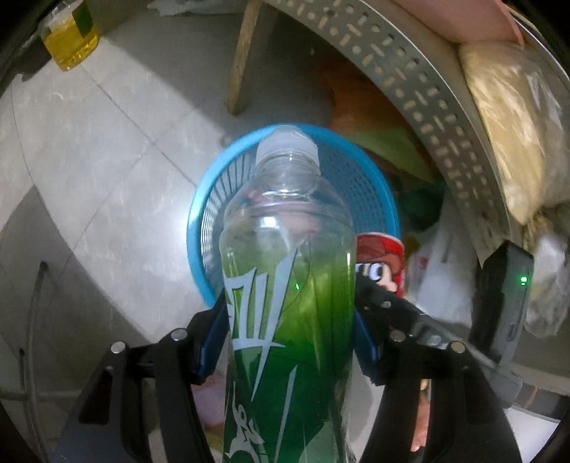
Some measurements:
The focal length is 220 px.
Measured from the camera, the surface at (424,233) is 44 cm away.
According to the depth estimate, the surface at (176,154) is 36 cm from the camera.
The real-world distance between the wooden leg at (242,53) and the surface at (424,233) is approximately 50 cm.
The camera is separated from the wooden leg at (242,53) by 20 cm.
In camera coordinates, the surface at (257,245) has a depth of 8 cm.
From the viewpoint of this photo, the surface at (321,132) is 23 cm away.
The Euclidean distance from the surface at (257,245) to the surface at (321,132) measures 20 cm.
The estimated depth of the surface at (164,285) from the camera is 37 cm.
